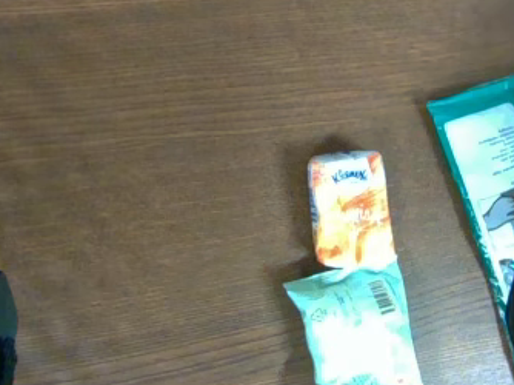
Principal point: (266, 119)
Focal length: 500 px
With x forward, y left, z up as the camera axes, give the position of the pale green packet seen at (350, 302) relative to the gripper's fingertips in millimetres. [240, -58, -89]
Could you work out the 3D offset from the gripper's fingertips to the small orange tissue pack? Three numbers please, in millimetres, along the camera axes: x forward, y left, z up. [253, -58, -5]
